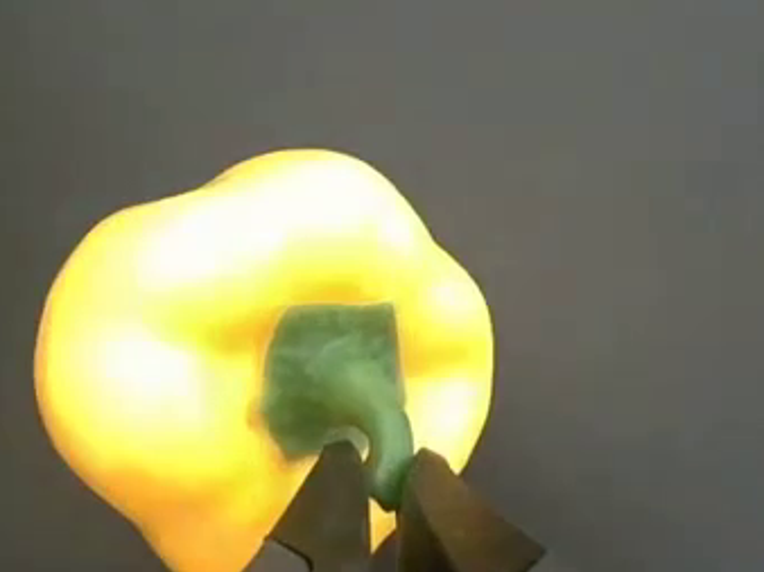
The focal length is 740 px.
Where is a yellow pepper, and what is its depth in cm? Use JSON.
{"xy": [265, 328], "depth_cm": 11.5}
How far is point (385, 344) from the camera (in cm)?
11.5
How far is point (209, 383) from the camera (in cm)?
11.3
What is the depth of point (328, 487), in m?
0.090
